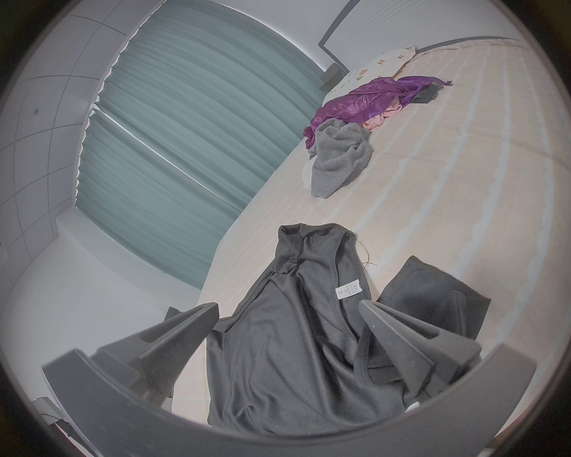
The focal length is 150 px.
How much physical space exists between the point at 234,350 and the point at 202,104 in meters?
1.770

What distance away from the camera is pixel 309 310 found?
212 mm

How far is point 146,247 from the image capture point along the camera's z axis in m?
1.716

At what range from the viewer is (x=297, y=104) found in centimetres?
122.1

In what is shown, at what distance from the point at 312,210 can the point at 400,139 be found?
262 millimetres

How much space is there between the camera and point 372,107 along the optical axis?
1.088ft

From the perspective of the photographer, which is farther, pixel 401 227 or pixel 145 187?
pixel 145 187

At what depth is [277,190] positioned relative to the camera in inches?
30.43

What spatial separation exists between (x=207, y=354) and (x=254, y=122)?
1635mm

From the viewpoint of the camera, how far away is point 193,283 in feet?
7.076

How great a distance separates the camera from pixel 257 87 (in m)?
1.090

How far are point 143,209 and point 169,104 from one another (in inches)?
48.38

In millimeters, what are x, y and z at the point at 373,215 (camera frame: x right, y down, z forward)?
(141, -21, 223)

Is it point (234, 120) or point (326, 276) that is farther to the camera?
point (234, 120)

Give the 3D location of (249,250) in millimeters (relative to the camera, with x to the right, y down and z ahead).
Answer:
(-142, 86, 596)

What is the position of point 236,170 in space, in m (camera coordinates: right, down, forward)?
(-0.485, -0.589, 1.454)

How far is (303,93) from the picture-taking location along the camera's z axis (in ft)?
3.851

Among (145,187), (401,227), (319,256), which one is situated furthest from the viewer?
(145,187)

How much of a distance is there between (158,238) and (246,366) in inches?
85.67

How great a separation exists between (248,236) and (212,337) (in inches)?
17.60

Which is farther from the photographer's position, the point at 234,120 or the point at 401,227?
the point at 234,120

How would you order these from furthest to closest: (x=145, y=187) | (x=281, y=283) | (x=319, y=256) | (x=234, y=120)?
(x=145, y=187) > (x=234, y=120) > (x=281, y=283) > (x=319, y=256)

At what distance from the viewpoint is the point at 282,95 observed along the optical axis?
1.160 m
